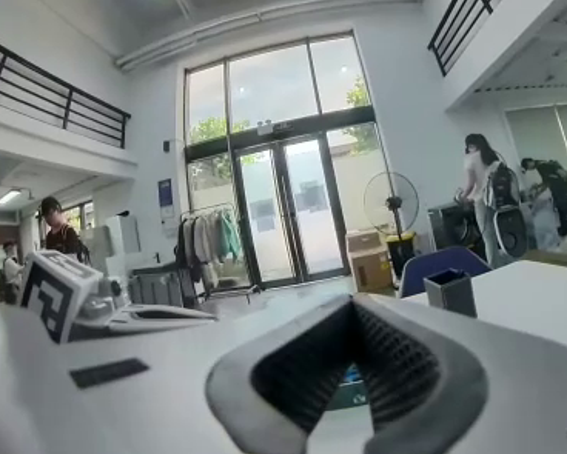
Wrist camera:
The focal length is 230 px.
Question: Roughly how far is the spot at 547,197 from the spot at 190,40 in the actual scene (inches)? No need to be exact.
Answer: 282 inches

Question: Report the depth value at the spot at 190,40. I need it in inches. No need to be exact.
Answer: 147 inches

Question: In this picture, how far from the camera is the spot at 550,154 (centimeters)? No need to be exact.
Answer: 240 centimeters

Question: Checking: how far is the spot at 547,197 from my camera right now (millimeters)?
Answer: 2146 millimeters

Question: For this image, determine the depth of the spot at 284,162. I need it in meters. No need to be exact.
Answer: 4.02 meters

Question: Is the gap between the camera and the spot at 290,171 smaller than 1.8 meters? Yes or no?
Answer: no

